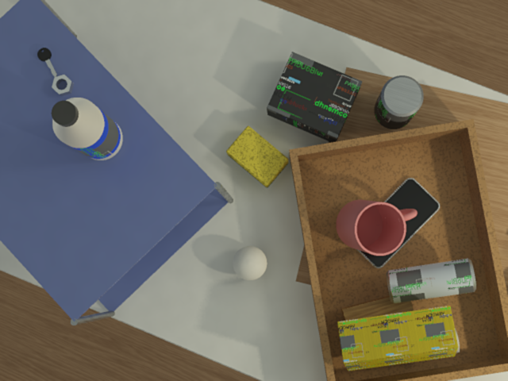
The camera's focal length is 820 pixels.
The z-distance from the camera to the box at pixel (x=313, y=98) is 1.36 meters.
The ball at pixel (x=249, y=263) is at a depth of 1.34 meters.
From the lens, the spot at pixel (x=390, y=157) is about 1.40 meters away.
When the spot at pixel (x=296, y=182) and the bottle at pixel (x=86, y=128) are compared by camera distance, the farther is the spot at pixel (x=296, y=182).
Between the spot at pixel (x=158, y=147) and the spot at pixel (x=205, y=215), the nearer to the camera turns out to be the spot at pixel (x=158, y=147).
